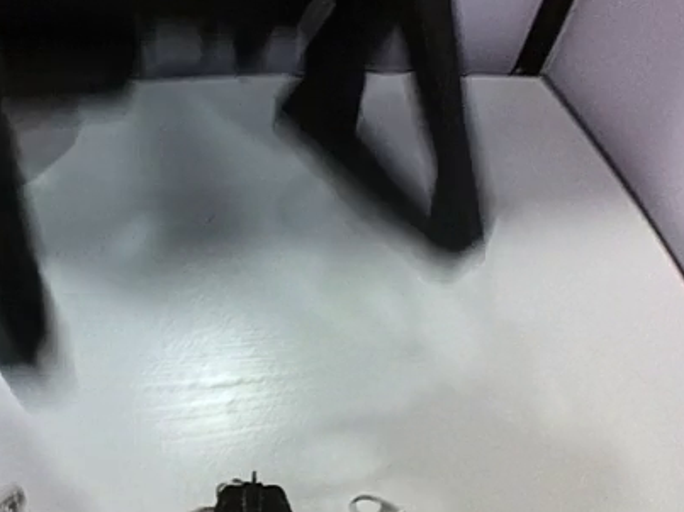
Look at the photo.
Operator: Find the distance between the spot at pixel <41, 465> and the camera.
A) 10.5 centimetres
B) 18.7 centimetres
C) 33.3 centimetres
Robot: C
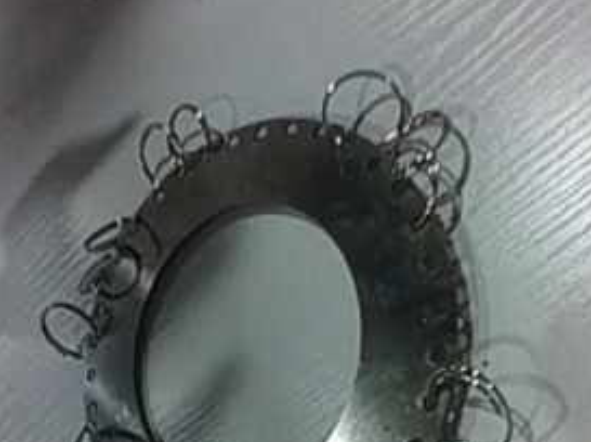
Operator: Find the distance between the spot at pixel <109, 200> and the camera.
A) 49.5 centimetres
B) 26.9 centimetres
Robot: B
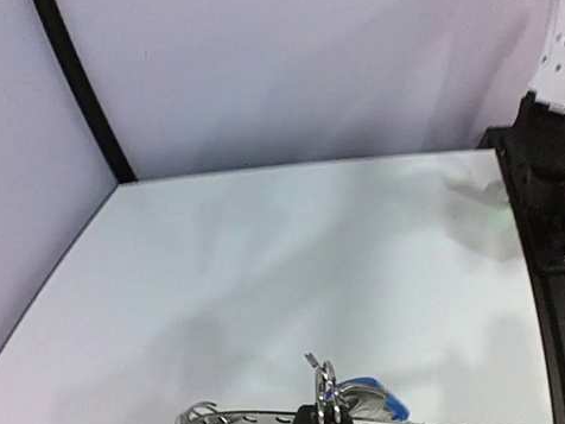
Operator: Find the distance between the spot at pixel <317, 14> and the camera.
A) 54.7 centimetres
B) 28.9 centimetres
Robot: A
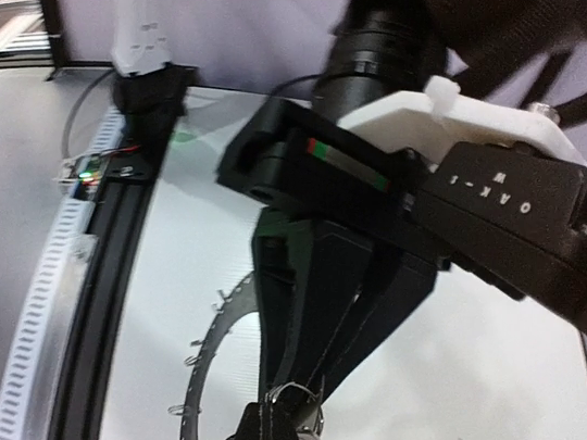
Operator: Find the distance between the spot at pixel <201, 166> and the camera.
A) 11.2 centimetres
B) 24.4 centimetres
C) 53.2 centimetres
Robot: C
